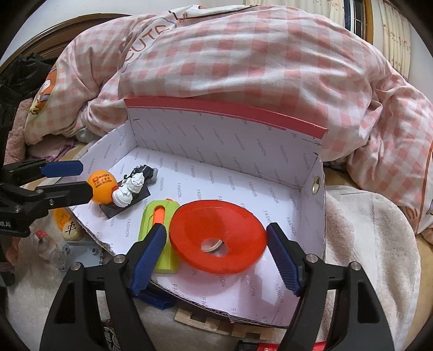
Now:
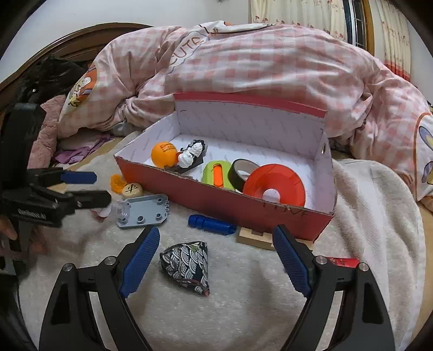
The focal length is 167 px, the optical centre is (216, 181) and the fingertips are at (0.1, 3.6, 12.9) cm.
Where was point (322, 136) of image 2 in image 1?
[316, 163]
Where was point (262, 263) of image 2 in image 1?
[204, 348]
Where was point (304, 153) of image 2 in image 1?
[288, 181]
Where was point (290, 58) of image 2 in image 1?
[278, 46]
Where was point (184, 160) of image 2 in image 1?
[119, 199]
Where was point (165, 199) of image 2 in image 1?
[99, 250]
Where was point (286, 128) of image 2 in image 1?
[265, 148]
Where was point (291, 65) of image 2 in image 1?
[278, 57]
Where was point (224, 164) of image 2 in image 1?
[169, 206]
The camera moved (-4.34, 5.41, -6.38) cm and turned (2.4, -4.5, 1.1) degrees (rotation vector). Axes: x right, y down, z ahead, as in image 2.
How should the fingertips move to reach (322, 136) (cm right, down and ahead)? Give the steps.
Match in image 1: (316, 163)
Lens distortion: too large to triangulate
Depth ≈ 21.0 cm
Right of the camera ≈ 16.2 cm
Down from the camera ≈ -6.9 cm
Offset = (right, down, depth) - fingertips = (16.2, -6.9, 21.0) - (0.1, 3.6, 12.9) = (16.1, -10.5, 8.1) cm
Between the fingers? no
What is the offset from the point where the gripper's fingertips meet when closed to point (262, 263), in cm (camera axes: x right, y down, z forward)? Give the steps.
Match in image 1: (204, 348)
Lens distortion: too large to triangulate
Depth ≈ 13.5 cm
Right of the camera ≈ 4.2 cm
Down from the camera ≈ 7.5 cm
Offset = (right, down, depth) - fingertips = (4.2, 7.5, 13.5) - (0.1, 3.6, 12.9) = (4.1, 3.9, 0.6) cm
Between the fingers? no
